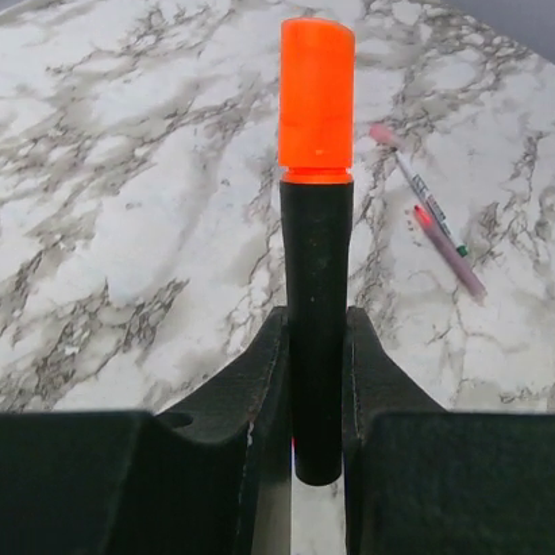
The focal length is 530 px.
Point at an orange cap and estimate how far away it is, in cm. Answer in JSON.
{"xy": [330, 135], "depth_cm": 10.9}
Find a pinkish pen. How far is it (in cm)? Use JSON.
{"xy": [440, 241], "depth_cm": 48.0}
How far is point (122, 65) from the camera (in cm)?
51.6
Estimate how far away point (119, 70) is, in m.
0.510
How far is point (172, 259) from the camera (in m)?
0.410
